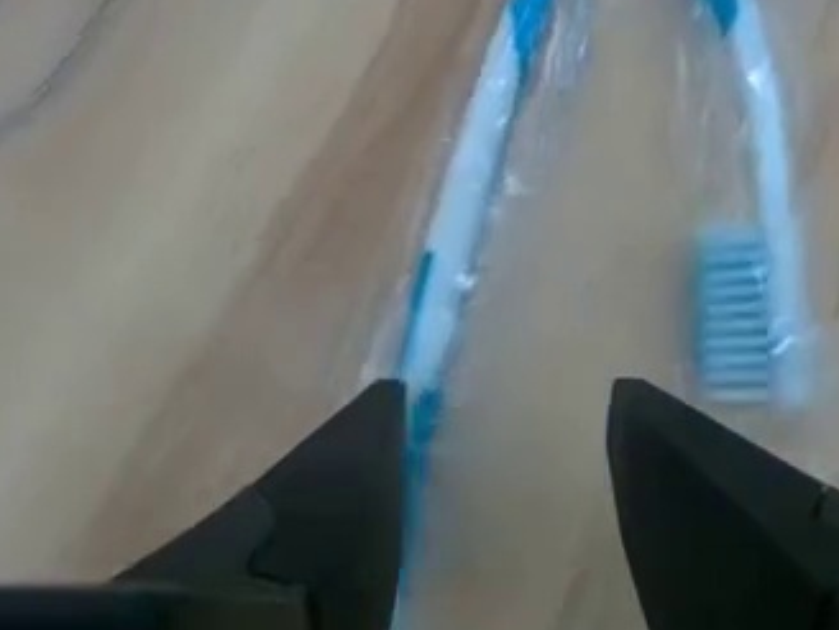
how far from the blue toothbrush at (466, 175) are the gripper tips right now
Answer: Approximately 5.0 centimeters
